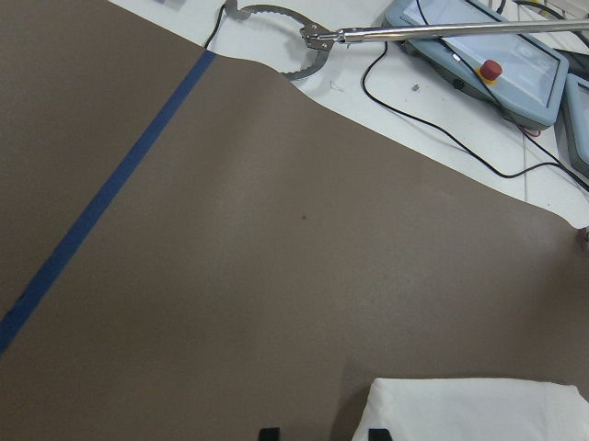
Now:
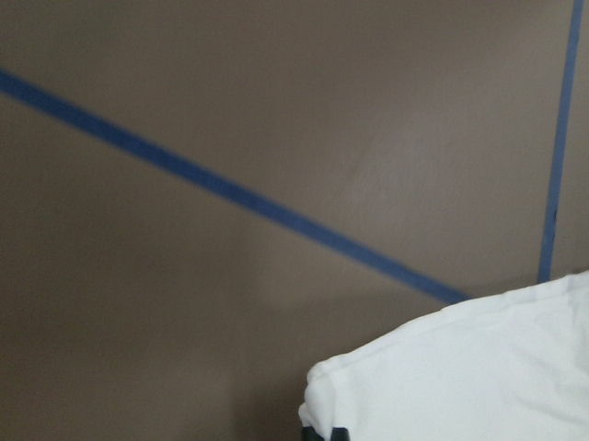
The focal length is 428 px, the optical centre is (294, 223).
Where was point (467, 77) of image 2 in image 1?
out of view
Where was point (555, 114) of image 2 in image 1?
out of view
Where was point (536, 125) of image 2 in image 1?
out of view
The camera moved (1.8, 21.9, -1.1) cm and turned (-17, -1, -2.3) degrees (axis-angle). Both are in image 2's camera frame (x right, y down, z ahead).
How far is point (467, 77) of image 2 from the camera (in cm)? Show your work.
Same point in image 1: out of view, so can't triangulate
Depth ≈ 28.6 cm
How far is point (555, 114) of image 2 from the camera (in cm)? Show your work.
Same point in image 1: out of view, so can't triangulate
Depth ≈ 30.6 cm
